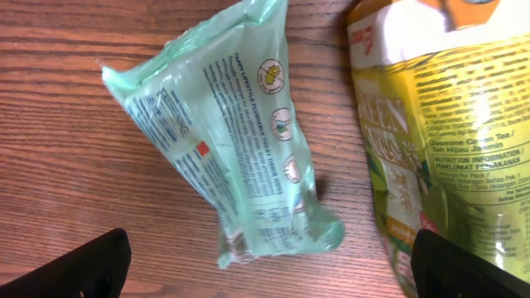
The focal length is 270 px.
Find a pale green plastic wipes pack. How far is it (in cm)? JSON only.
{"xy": [203, 98], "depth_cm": 10.8}
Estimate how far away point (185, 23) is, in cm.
13.1
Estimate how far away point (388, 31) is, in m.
0.074
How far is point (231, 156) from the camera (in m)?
0.116
